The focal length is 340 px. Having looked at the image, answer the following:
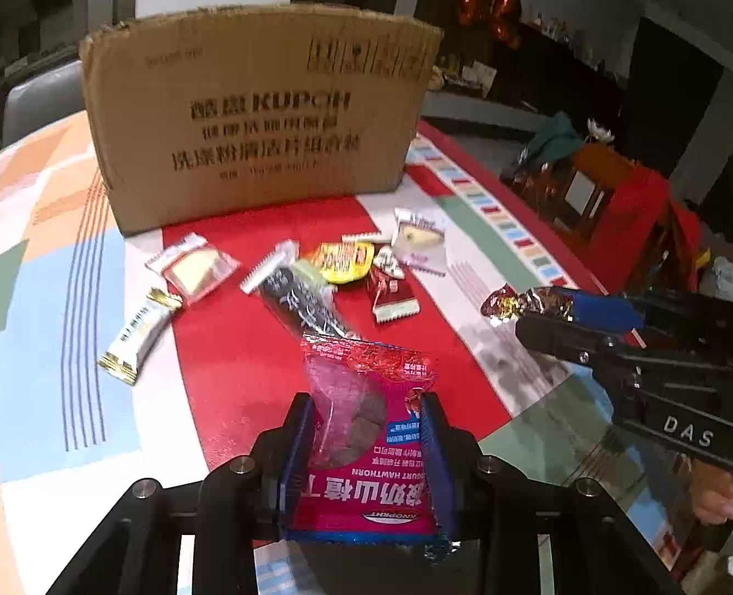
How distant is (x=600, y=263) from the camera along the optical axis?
499mm

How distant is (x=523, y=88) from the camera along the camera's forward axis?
240.6 centimetres

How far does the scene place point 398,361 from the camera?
125 mm

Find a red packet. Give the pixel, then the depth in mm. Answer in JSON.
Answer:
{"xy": [388, 291], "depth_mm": 195}

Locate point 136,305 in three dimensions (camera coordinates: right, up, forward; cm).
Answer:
(-14.1, -0.3, 17.3)

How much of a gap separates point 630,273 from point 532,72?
2892 mm

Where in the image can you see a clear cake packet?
(418,241)

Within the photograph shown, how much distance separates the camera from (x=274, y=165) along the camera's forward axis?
221 millimetres

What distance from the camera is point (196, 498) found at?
65mm

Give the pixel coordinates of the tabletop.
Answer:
(27, 294)

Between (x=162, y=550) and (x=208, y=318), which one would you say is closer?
(x=162, y=550)

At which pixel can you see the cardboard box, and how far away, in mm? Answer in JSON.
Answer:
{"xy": [258, 118], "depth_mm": 185}

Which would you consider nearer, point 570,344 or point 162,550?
point 162,550

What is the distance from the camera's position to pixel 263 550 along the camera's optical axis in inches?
4.30

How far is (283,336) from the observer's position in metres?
0.181

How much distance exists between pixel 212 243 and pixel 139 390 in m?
0.114

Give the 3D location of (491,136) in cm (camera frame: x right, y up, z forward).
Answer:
(108.4, 141.9, 257.8)

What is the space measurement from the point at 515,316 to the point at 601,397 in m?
0.116

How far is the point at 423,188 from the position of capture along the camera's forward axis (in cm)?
30.9

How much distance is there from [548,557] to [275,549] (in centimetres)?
13.7

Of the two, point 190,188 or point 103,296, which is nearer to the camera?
point 103,296

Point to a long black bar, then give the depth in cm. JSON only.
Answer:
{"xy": [297, 300], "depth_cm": 17.8}

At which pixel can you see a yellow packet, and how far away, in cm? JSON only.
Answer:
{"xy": [345, 261], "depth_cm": 20.1}
